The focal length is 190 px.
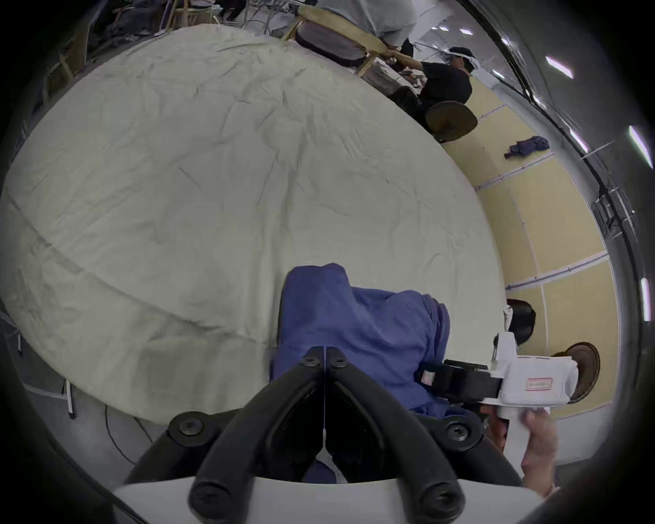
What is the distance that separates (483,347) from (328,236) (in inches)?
24.62

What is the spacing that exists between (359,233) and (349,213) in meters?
0.03

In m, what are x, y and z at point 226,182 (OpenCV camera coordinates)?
(-0.117, -0.094, 0.193)

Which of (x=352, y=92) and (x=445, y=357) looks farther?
(x=352, y=92)

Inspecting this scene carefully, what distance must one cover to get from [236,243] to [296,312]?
9.2cm

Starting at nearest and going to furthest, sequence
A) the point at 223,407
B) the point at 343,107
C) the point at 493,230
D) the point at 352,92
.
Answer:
the point at 223,407 < the point at 343,107 < the point at 352,92 < the point at 493,230

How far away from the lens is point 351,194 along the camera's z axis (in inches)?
11.50

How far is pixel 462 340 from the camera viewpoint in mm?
372

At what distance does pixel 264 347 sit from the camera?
170mm

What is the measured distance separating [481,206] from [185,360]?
5.126ft

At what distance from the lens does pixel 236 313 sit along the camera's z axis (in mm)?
166

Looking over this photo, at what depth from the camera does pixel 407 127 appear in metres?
0.61

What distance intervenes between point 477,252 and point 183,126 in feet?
2.94

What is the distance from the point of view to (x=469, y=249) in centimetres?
54.2

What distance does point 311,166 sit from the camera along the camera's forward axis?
0.875ft

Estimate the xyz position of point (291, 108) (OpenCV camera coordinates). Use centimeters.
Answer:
(-6.9, -29.3, 28.7)

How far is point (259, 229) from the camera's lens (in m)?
0.20

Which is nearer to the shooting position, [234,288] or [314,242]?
[234,288]

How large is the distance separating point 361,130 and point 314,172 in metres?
0.23

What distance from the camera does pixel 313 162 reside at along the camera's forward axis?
270 mm

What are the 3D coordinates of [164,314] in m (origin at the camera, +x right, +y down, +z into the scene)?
(-0.148, 0.046, 0.132)

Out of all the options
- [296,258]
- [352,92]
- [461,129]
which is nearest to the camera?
[296,258]
